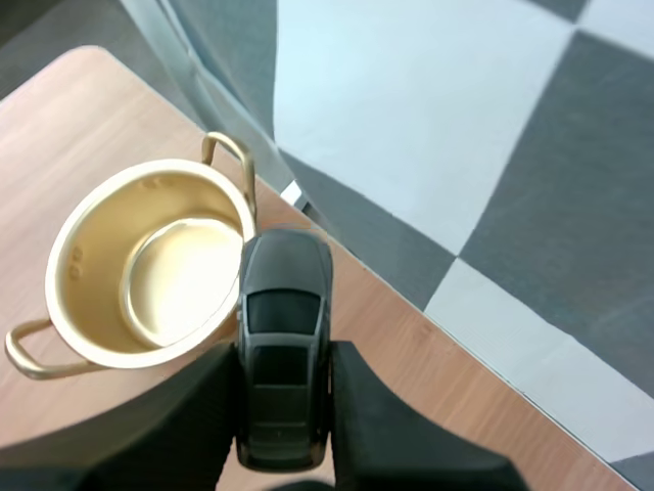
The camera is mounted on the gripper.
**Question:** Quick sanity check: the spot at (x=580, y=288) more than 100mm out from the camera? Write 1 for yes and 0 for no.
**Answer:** 1

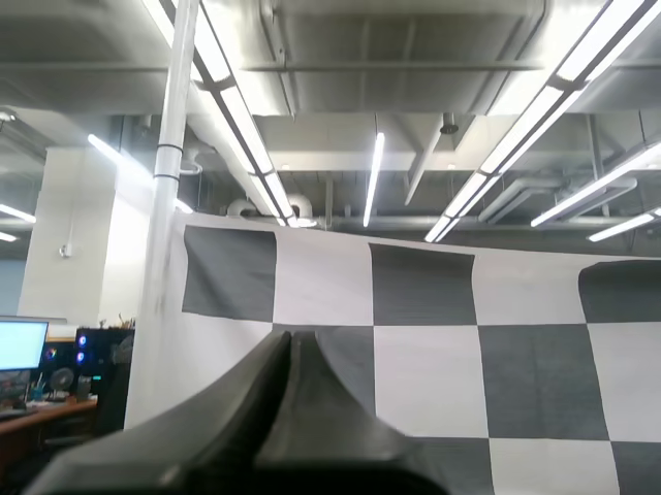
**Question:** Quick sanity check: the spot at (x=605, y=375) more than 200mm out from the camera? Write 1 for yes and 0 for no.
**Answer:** 1

